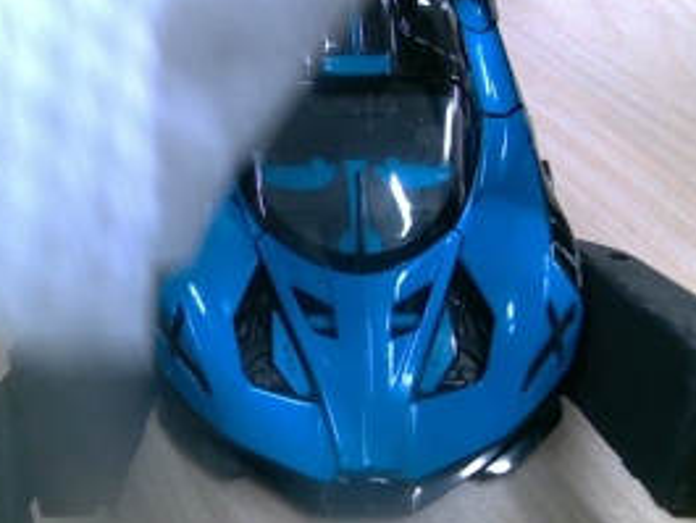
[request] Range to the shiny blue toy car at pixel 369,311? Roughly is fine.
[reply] 8 cm.
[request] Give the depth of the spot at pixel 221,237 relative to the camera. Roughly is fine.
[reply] 8 cm.
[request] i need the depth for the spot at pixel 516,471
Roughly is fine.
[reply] 10 cm.
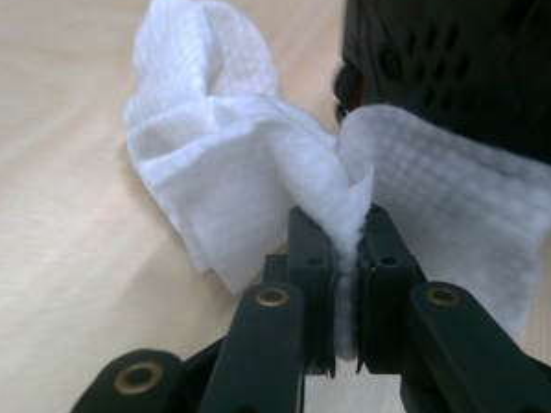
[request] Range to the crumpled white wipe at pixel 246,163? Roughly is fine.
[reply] 10 cm.
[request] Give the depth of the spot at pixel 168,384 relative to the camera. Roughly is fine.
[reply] 6 cm.
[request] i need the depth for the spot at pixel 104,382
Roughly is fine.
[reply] 6 cm.
